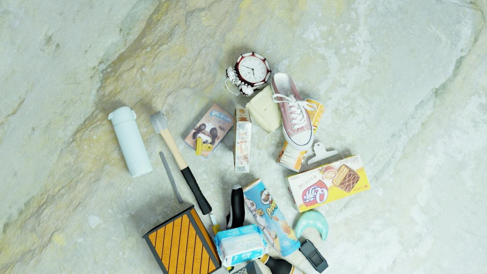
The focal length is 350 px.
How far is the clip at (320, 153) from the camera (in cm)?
108.5
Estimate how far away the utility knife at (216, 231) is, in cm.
103.4
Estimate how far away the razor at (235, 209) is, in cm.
100.7
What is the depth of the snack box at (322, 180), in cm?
105.0
